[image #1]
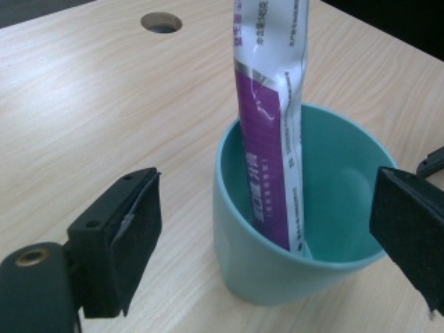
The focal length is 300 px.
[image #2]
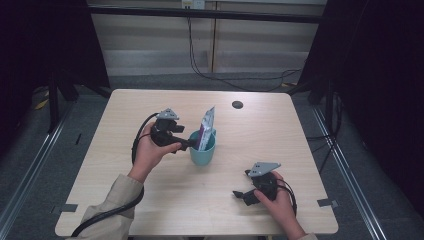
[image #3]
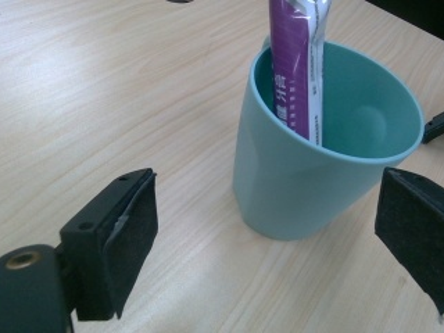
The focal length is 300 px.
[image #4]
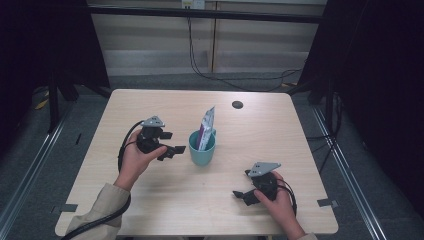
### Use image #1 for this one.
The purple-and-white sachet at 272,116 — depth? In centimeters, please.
12.9 centimeters

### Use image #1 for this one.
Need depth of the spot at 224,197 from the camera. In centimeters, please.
11.7 centimeters

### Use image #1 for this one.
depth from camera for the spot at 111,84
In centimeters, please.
29.4 centimeters

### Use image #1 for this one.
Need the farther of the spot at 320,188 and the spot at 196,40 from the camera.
the spot at 196,40

